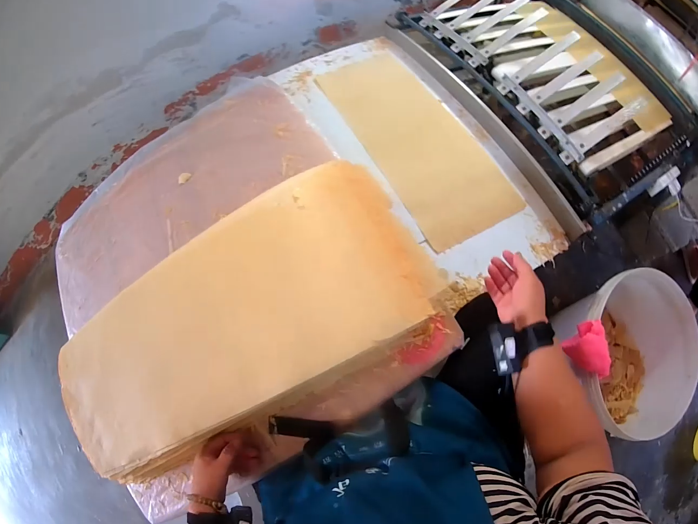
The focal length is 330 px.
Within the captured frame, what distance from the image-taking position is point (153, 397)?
1.331 feet

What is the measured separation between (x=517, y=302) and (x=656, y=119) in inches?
36.37

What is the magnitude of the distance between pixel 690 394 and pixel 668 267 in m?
0.685

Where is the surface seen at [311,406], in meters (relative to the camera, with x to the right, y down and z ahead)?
(-0.064, 0.227, 0.490)

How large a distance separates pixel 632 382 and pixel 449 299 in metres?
0.766

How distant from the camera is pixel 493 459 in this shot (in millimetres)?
372

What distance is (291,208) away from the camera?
483mm

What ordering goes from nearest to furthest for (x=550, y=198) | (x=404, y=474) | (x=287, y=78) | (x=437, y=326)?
(x=404, y=474) → (x=437, y=326) → (x=550, y=198) → (x=287, y=78)

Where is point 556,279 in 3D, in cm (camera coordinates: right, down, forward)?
(72.9, 5.3, 100.9)

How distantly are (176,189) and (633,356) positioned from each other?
1.406m

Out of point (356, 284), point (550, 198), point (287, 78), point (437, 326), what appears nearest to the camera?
point (356, 284)

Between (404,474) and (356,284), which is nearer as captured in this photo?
(404,474)

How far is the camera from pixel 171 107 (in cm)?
123.4

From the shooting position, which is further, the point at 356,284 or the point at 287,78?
the point at 287,78

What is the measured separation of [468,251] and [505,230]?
0.352 feet

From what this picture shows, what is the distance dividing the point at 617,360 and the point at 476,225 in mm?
685

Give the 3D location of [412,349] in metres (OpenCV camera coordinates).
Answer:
(0.099, 0.138, 0.507)

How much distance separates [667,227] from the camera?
770mm

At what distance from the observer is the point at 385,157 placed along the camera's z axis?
2.579 ft

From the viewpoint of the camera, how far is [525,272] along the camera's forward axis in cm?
45.6

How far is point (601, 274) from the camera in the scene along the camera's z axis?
40.65 inches

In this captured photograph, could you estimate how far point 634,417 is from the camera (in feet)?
2.045

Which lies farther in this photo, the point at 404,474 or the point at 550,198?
the point at 550,198
